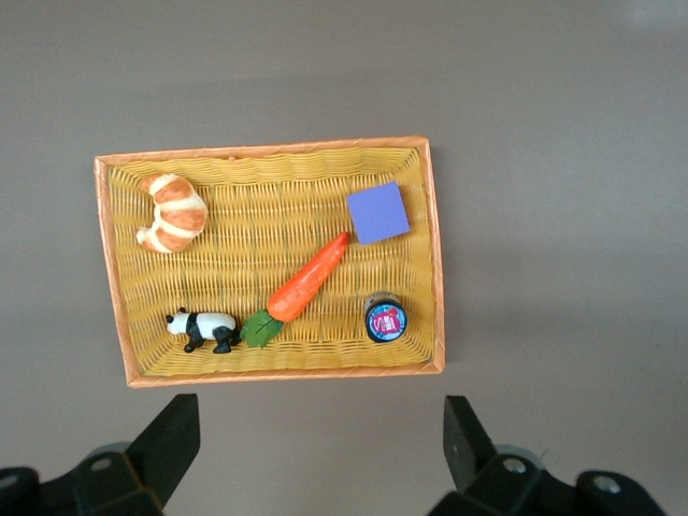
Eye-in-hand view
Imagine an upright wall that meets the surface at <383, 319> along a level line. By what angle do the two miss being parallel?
roughly 86°
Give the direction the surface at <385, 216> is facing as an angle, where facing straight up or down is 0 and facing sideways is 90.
roughly 2°
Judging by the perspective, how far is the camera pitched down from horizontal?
roughly 85°
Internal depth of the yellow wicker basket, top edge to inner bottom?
roughly 63 mm
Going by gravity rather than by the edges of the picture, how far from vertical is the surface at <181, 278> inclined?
roughly 87°
